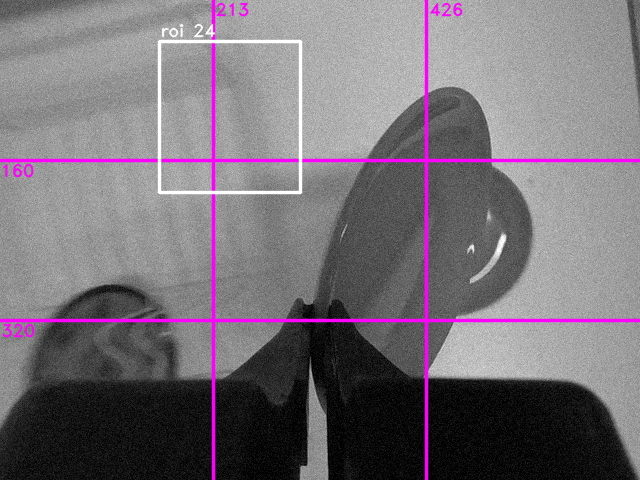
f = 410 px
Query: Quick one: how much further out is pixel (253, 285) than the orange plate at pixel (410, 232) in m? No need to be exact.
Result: 0.23 metres
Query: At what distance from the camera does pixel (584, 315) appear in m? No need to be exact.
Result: 0.40 metres
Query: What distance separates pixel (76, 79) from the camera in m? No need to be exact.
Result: 0.41 metres
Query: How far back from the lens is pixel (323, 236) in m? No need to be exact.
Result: 0.41 metres
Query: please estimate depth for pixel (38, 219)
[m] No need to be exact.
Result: 0.42 metres
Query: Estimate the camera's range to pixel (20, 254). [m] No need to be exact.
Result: 0.43 metres
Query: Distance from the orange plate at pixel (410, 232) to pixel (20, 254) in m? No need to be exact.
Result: 0.43 metres
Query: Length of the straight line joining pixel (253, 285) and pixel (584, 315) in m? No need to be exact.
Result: 0.33 metres
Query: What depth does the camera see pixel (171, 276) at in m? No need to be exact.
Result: 0.42 metres
